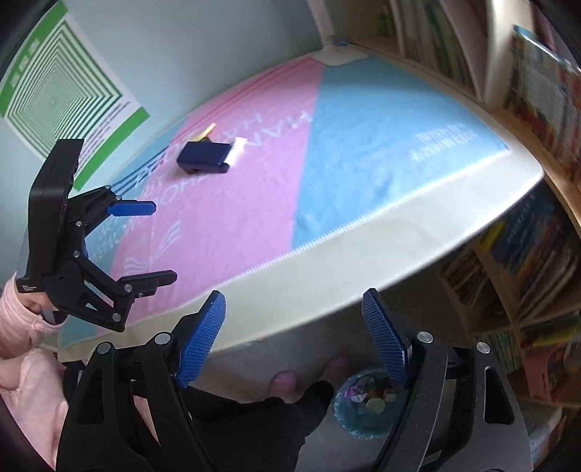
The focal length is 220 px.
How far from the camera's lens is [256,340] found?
0.706ft

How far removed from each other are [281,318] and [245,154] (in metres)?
0.265

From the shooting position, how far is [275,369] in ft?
2.753

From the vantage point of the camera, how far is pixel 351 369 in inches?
29.84

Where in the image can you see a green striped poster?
[62, 94]

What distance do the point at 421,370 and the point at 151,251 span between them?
398 mm

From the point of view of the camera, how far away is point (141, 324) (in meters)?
0.264

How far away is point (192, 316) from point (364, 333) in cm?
86.9

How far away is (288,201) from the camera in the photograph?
0.896ft

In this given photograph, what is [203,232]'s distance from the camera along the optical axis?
0.300m

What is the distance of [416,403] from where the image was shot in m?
0.043

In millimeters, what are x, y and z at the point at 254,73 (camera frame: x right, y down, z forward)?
(-123, -516, 561)

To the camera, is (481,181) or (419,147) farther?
(419,147)

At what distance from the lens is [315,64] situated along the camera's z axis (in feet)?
1.488

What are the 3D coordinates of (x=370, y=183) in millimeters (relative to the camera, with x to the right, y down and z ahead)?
(90, -62, 245)

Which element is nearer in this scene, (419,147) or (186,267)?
(419,147)

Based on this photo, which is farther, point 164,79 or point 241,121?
point 164,79

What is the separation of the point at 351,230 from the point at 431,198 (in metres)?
0.098

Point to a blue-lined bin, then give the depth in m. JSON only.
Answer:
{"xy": [367, 407], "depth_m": 0.576}
